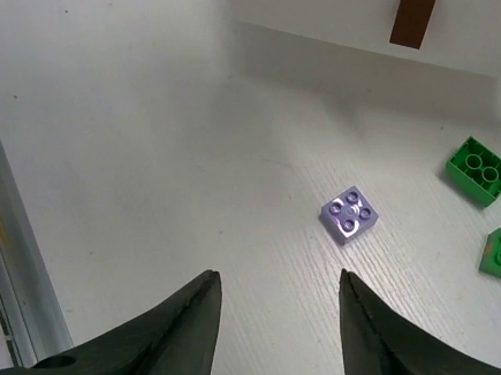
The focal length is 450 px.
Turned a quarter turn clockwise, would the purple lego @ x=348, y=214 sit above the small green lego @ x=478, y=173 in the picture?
yes
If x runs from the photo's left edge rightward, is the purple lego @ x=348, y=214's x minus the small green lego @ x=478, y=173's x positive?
no
